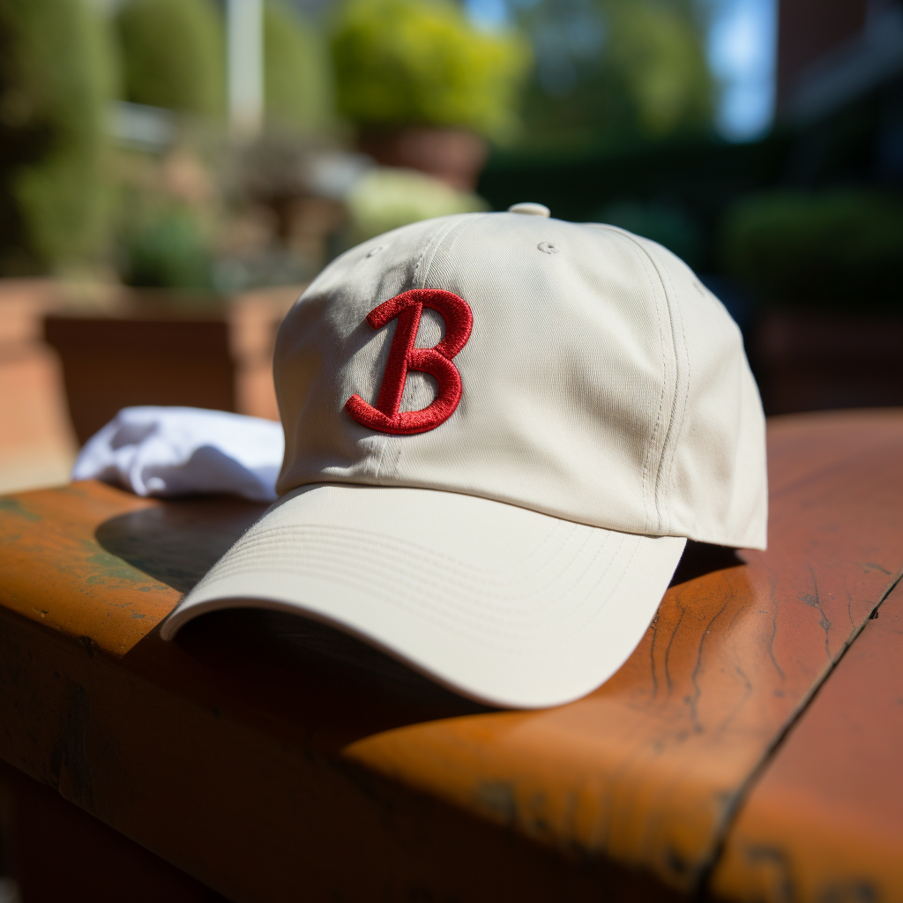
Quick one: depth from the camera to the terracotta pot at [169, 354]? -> About 141.7 cm from the camera.
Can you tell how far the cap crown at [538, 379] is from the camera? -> It's 49.0 cm away.
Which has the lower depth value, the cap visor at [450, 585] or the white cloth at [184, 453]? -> The cap visor is closest.
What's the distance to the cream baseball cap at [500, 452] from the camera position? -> 48.3 cm.
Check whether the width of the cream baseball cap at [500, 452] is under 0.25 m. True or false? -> true
